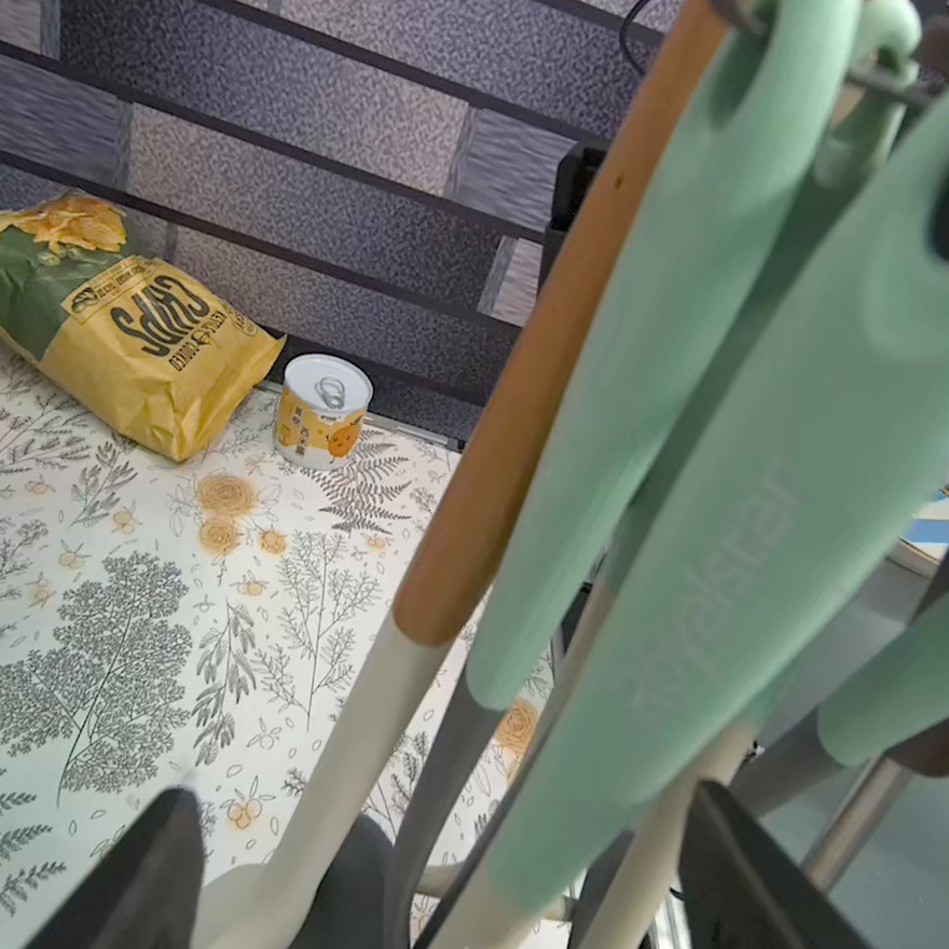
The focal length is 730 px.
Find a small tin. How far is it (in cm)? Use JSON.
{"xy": [327, 414], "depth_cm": 59.1}
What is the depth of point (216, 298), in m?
0.695
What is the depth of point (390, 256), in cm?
69.7
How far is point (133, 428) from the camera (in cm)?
57.1
